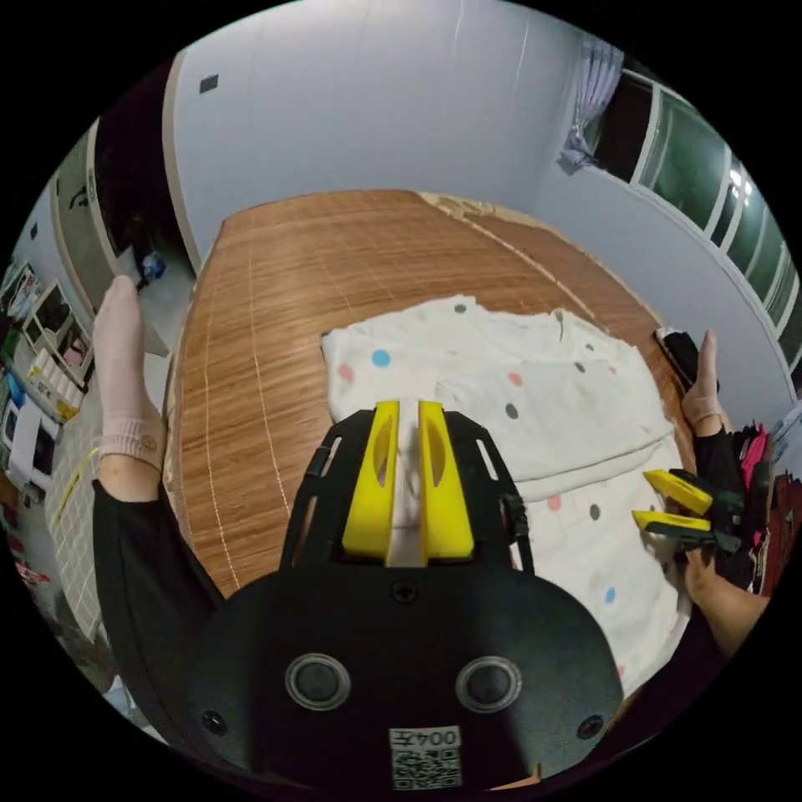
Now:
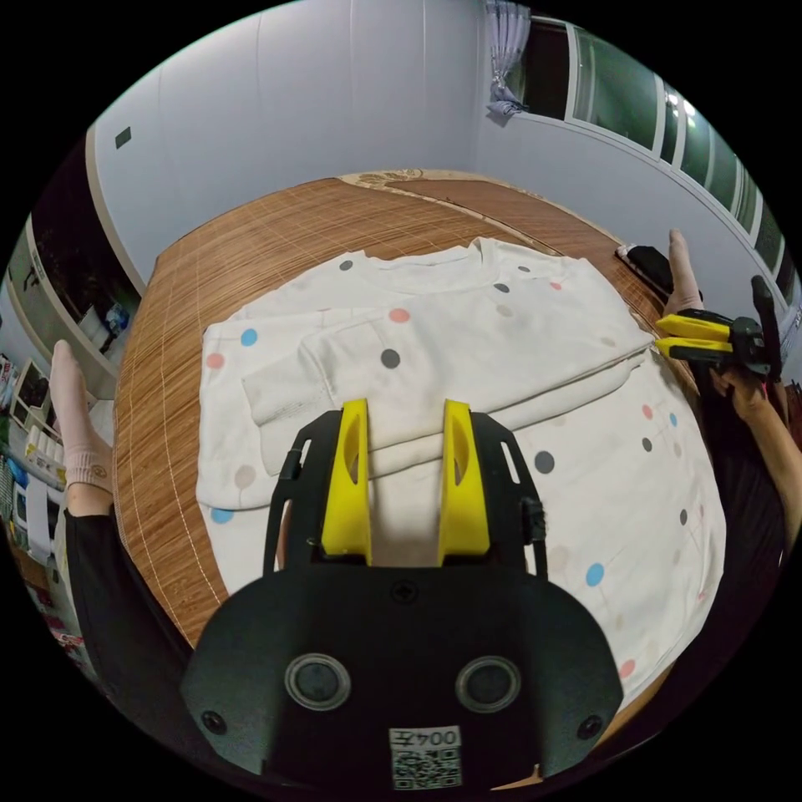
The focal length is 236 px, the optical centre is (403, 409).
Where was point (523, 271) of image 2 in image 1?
[589, 349]
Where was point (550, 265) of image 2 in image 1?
[608, 346]
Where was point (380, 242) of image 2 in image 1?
[479, 288]
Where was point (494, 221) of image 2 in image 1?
[565, 288]
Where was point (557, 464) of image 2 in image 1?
[601, 515]
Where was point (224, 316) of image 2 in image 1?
[332, 318]
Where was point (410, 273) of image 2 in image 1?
[510, 332]
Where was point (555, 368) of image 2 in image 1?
[609, 445]
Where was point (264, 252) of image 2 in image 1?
[361, 258]
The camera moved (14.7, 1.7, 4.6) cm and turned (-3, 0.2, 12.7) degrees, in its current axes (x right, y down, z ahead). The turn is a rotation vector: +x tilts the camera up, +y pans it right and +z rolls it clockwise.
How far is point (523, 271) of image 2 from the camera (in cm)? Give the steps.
In image 1: (589, 349)
Lens distortion: too large to triangulate
Depth by eye ~ 37.0 cm
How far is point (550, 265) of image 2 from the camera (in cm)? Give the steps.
In image 1: (608, 346)
Lens distortion: too large to triangulate
Depth by eye ~ 38.6 cm
